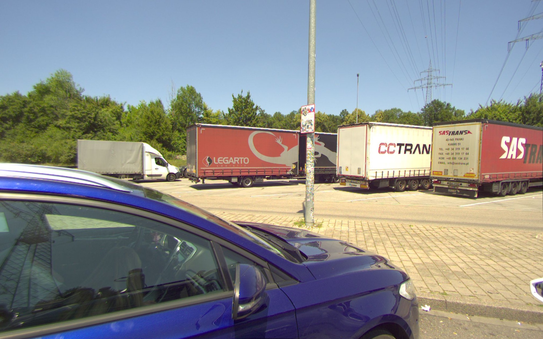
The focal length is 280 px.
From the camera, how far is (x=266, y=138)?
64.6 feet

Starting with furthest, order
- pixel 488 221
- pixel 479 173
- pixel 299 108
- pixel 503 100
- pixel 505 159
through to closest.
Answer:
1. pixel 503 100
2. pixel 505 159
3. pixel 479 173
4. pixel 488 221
5. pixel 299 108

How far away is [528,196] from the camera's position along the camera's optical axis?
15.0 metres

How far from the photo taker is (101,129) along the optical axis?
3668 cm

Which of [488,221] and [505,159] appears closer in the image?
[488,221]

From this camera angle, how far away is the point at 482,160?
14.5 m

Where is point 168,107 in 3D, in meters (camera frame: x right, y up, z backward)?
(-17.24, 10.01, -45.48)

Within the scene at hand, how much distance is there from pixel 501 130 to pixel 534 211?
6.61 meters

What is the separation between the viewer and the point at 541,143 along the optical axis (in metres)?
18.4

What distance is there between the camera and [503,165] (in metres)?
15.8

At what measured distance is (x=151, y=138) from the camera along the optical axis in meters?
36.4

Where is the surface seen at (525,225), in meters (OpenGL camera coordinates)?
(6.77, -1.40, -7.47)

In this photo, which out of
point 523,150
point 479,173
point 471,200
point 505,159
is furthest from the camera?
point 523,150

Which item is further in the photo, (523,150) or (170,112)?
(170,112)

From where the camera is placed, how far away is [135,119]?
133ft

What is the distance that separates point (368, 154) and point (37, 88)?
5084 cm

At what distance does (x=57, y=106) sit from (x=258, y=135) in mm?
37146

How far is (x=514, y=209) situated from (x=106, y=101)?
50.2 m

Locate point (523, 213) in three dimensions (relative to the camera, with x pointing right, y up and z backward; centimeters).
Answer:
(867, -142, -968)

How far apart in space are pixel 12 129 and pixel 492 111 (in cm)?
6357

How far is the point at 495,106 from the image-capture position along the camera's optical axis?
124ft

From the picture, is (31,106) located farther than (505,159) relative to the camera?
Yes

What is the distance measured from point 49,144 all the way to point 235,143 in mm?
22940
